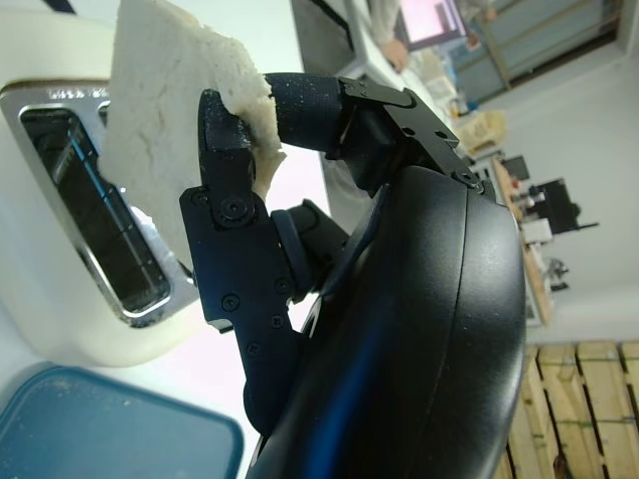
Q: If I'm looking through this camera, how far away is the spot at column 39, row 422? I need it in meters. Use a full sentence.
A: Relative to the camera, the spot at column 39, row 422 sits at a depth of 0.245 meters.
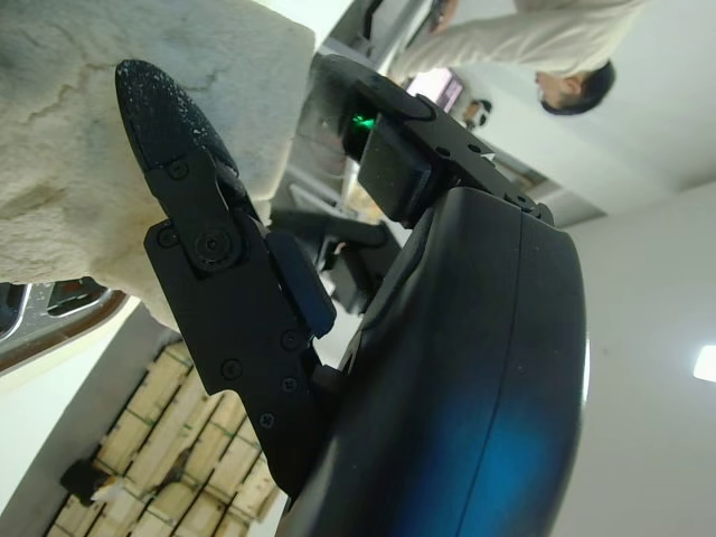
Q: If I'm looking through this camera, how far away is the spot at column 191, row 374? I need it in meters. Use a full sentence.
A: Relative to the camera, the spot at column 191, row 374 sits at a depth of 2.808 meters.
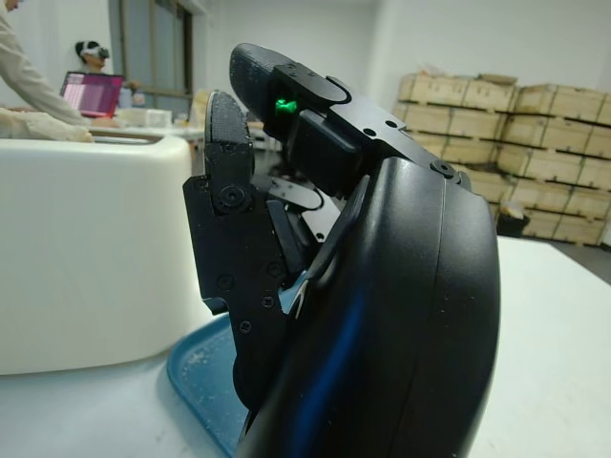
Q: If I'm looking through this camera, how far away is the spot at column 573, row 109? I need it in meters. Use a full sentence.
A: Relative to the camera, the spot at column 573, row 109 sits at a depth of 2.497 meters.
